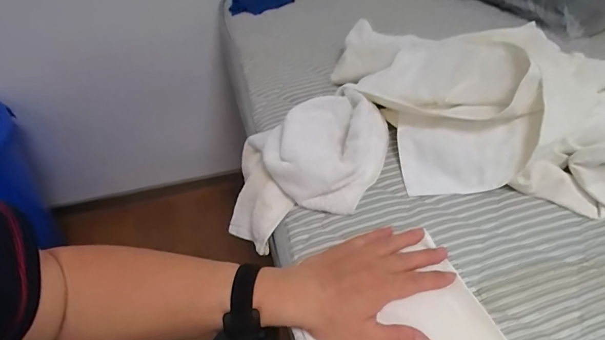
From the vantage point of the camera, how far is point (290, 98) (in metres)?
0.725

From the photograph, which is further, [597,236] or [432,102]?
[432,102]

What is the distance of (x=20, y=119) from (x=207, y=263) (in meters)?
1.145

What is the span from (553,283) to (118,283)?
1.532ft

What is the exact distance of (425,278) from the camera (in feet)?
1.413

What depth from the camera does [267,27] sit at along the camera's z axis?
0.988 metres

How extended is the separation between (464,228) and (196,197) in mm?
1343

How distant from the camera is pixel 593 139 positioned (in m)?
0.518

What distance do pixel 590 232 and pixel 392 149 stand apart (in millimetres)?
277

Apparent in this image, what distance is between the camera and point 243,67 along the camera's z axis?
2.762ft

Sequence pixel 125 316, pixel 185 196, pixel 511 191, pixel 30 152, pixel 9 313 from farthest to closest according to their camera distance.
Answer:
1. pixel 185 196
2. pixel 30 152
3. pixel 511 191
4. pixel 125 316
5. pixel 9 313

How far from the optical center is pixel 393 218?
1.675 feet

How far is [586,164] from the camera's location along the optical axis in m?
0.489

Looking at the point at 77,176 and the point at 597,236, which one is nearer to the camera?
the point at 597,236

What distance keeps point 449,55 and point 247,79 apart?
0.393m

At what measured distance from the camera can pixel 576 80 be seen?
0.503 meters

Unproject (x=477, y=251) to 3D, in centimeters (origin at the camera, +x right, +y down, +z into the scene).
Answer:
(22.0, 10.2, 47.9)

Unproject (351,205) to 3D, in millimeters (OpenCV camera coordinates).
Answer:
(66, 48, 516)

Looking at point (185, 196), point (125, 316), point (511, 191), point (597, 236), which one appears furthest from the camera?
point (185, 196)

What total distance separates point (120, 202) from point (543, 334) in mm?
1577

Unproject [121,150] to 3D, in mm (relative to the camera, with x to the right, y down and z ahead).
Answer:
(-665, -71, 1395)

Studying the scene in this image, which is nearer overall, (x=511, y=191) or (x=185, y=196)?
(x=511, y=191)

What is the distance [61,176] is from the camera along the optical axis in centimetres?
142.3
